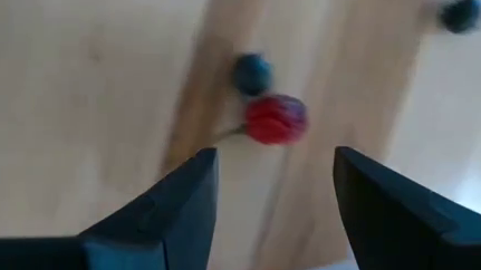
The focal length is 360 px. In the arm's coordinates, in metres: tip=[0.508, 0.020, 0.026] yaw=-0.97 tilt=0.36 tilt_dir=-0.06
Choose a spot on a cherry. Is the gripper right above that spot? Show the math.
Cherry: pixel (275, 117)
Going straight down, the gripper lands at: (256, 145)
Error right in the picture: about 0.003 m
Error up in the picture: about 0.012 m
Picture right, in the arm's axes = (cos(yaw), sin(yaw)) = (cos(-0.97), sin(-0.97)) = (0.565, -0.825)
Picture up, in the arm's axes = (-sin(yaw), cos(yaw)) = (0.825, 0.565)
Move = error right * picture right + error up * picture up = 0.003 * (0.565, -0.825) + 0.012 * (0.825, 0.565) = (0.012, 0.004) m
Target = tip + move = (0.508, 0.020) + (0.012, 0.004) = (0.520, 0.024) m
Distance to move = sqrt(0.012^2 + 0.004^2) = 0.013 m
Lined up (within 0.02 m)? 0.013 < 0.02, so yes
